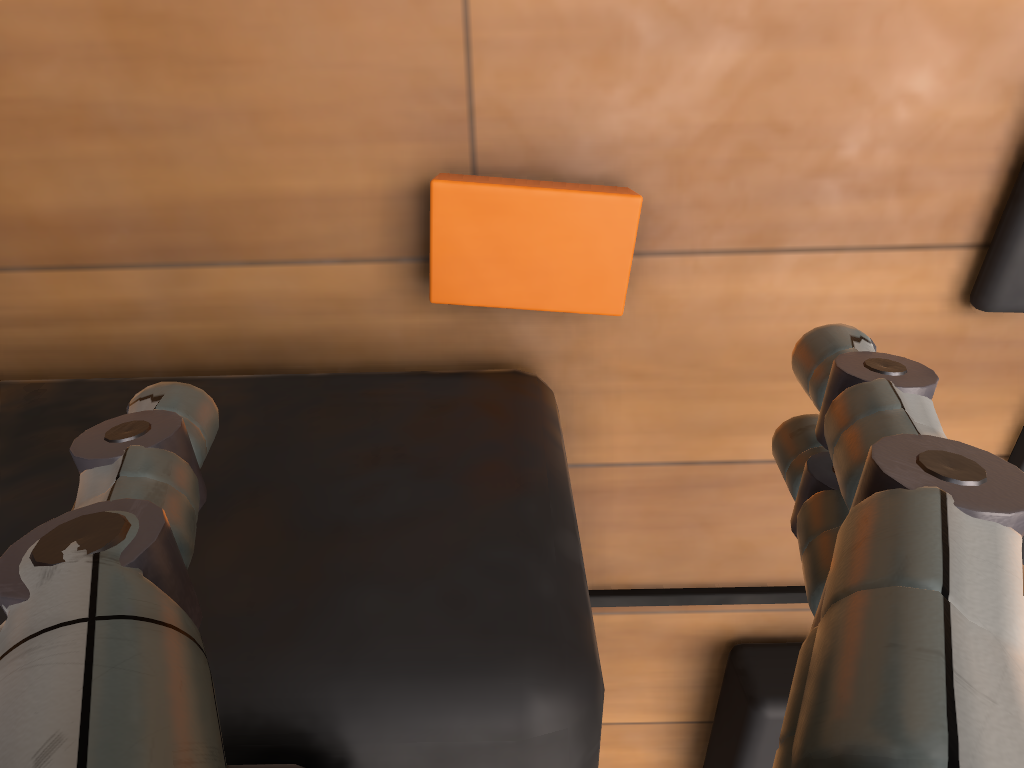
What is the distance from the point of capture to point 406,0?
247 millimetres

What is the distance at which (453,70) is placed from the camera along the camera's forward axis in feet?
0.851

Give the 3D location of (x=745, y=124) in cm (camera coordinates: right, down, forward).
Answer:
(11.6, -12.9, 27.0)

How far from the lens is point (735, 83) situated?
0.262 metres

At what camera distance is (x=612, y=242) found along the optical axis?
262mm

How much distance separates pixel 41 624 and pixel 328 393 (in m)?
0.229

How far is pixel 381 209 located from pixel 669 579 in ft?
1.073

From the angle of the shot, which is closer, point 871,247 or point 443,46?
point 443,46

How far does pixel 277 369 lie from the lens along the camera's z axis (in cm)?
32.9

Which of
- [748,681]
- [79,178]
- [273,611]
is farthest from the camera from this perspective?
[748,681]

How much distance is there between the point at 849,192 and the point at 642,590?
0.969ft

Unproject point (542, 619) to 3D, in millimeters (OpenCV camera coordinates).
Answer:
(9, 68, 157)

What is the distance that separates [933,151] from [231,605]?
0.369 m

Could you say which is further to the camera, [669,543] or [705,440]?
[669,543]

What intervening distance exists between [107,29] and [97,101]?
0.033 m

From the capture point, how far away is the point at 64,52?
256 millimetres

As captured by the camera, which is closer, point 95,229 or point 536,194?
point 536,194

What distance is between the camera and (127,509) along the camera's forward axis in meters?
0.081

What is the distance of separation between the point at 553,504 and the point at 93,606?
159mm

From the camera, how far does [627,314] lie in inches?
12.37

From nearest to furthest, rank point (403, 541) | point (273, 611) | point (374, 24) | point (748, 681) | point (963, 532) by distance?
point (963, 532)
point (273, 611)
point (403, 541)
point (374, 24)
point (748, 681)

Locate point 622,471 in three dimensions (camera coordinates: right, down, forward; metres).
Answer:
(0.074, 0.059, 0.363)

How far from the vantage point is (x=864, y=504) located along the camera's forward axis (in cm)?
6.8
